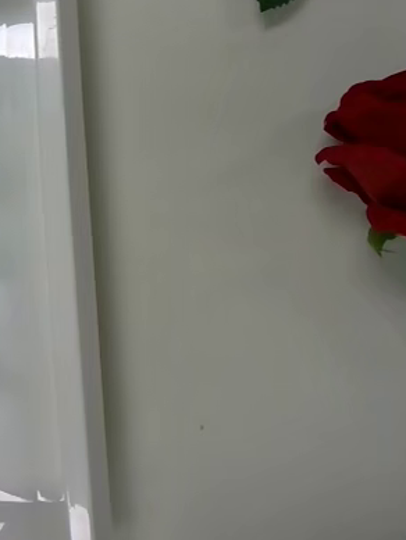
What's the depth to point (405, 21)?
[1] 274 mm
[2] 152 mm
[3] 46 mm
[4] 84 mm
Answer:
1
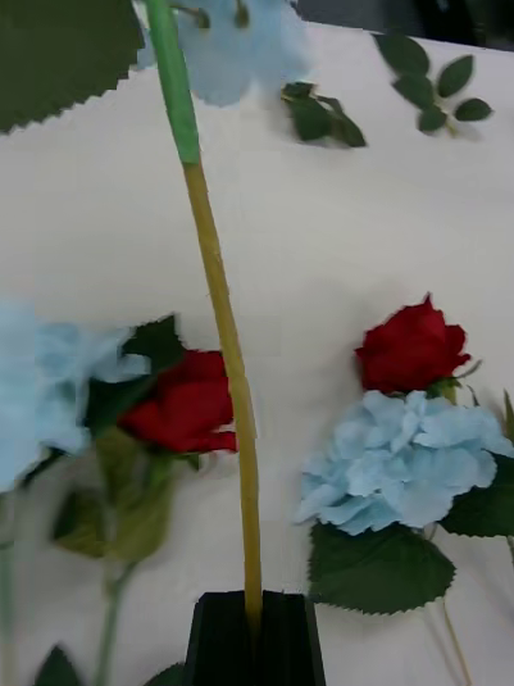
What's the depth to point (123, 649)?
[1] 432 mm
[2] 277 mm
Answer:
2
